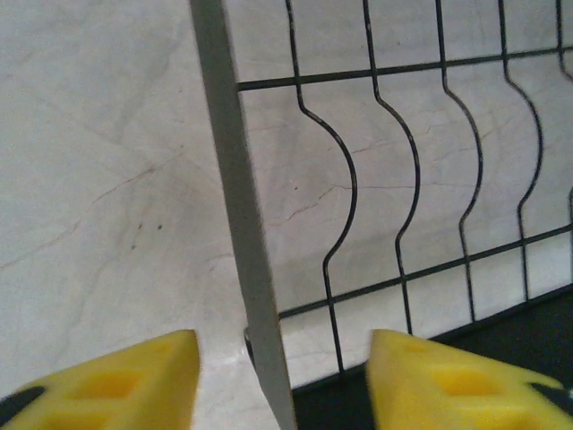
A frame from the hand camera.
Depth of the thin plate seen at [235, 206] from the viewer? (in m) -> 0.142 metres
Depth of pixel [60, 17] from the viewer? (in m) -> 0.128 metres
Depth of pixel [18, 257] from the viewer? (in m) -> 0.131 metres
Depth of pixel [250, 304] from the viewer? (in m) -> 0.151 metres
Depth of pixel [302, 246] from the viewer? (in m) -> 0.165 metres
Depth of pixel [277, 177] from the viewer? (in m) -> 0.159 metres
